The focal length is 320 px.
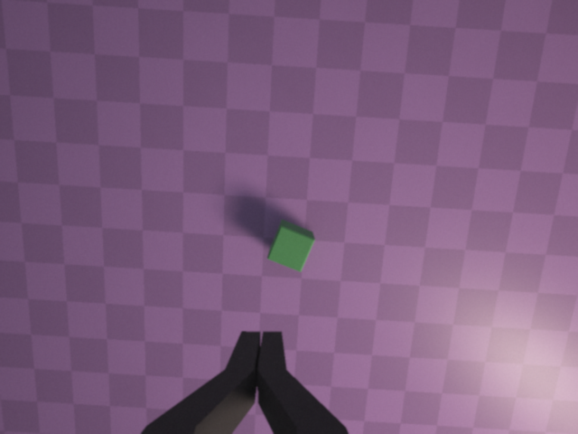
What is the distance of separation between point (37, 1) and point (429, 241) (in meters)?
0.441

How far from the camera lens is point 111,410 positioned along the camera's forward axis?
0.367 m

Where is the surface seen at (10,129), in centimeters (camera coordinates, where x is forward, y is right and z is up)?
(31.3, -27.5, 8.6)

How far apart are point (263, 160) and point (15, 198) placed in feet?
0.843

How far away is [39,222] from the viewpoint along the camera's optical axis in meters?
0.329

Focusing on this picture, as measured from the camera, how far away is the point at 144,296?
34.2 cm

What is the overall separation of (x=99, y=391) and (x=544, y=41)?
0.585m

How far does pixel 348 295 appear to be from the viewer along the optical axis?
0.340m

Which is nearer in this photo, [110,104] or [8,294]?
[110,104]

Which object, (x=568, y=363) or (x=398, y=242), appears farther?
(x=568, y=363)

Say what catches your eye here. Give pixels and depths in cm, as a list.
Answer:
- block [291, 245]: 29.5 cm

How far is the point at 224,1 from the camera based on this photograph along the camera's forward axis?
0.956ft

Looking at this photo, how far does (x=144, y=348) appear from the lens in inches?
13.89

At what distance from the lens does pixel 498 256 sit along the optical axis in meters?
0.331

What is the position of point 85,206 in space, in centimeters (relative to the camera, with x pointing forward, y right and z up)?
(32.6, -20.9, 1.1)

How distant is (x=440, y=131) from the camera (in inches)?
12.19

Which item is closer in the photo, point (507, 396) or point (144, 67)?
point (144, 67)

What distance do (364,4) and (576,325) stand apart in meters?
0.398
